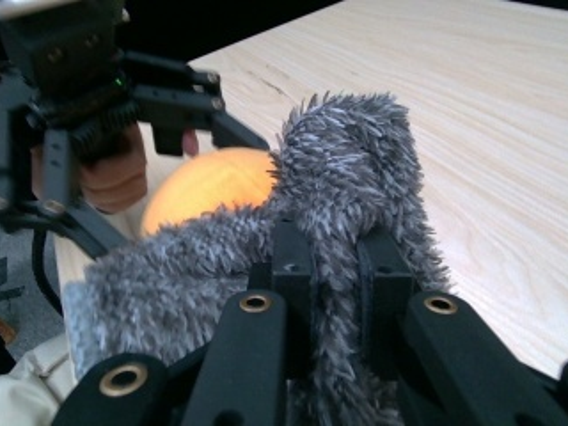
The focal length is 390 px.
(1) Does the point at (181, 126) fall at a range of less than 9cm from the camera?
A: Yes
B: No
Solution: B
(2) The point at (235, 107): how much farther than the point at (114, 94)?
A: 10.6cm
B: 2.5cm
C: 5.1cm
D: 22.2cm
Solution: D
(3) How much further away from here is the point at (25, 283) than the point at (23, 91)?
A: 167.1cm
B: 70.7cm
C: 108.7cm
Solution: C
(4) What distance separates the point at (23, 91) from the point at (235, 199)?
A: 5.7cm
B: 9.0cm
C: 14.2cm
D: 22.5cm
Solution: C
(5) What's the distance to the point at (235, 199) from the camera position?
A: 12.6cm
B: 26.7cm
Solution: A
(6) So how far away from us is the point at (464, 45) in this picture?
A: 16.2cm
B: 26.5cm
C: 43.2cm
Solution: C
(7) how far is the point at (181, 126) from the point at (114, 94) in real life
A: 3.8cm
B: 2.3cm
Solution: A
